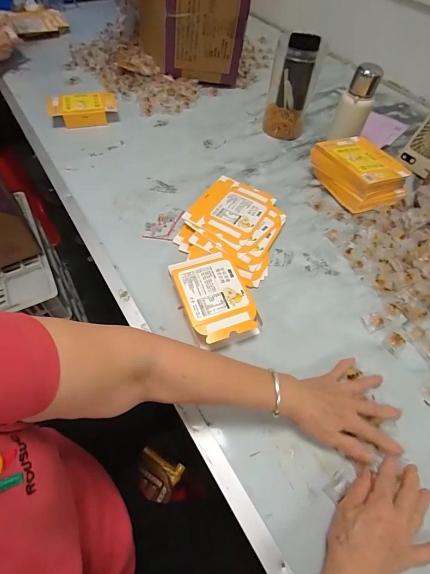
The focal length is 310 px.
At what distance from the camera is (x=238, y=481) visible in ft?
1.263

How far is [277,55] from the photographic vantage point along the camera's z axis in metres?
0.749

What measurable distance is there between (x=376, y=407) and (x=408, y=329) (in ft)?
0.527

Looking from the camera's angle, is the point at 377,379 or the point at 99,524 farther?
the point at 377,379

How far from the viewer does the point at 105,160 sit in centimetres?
73.8

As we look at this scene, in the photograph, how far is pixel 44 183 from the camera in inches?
61.39

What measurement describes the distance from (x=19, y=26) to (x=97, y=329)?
135.8 cm

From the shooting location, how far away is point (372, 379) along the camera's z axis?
1.492ft

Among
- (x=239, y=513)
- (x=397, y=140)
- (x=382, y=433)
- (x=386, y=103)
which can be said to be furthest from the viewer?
(x=386, y=103)

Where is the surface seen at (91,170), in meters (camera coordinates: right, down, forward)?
(-0.286, -0.271, 0.715)

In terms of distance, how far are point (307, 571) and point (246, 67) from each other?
1276 mm

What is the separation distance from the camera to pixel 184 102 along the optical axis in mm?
911

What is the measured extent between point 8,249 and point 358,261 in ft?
2.647

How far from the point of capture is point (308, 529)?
35.9cm

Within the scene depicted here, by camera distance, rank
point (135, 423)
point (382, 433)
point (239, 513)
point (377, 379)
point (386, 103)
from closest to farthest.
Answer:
1. point (239, 513)
2. point (382, 433)
3. point (377, 379)
4. point (135, 423)
5. point (386, 103)

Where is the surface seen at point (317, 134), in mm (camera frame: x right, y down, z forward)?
(285, -425, 863)

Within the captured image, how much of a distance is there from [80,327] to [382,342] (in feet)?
1.493

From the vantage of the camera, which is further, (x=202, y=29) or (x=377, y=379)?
(x=202, y=29)

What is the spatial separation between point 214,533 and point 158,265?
0.421 meters

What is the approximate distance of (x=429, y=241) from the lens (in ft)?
1.905

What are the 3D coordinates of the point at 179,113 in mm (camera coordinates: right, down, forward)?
(-100, -486, 866)

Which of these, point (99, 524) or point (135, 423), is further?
point (135, 423)

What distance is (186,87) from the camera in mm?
904
